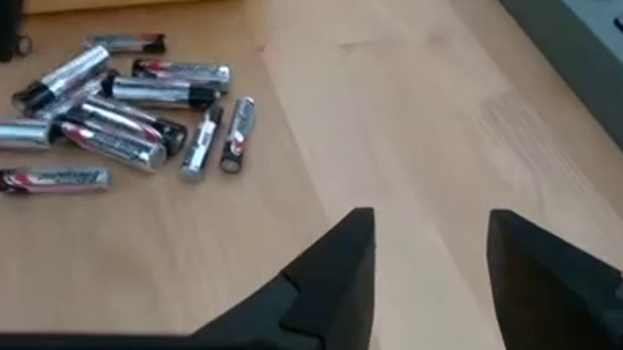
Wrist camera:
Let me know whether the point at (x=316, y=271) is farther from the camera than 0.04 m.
Yes.
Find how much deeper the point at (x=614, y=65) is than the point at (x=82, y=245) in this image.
It's 0.041 m farther away.
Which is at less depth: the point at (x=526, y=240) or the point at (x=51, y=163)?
That's the point at (x=526, y=240).
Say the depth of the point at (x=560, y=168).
It's roughly 0.265 m from the lens.
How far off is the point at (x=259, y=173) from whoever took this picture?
0.254 m.
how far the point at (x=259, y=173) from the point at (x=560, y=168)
That's roughly 0.156 m.
